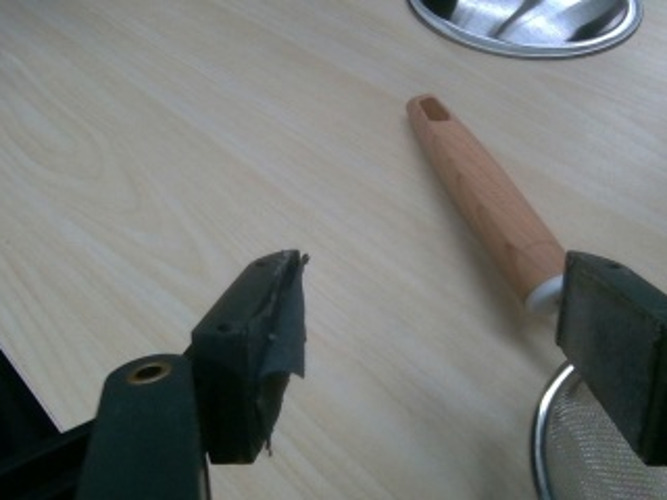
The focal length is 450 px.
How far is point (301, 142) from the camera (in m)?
0.210
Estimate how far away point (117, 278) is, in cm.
16.8
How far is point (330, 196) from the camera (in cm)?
19.1
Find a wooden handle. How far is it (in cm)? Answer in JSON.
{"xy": [505, 221], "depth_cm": 15.5}
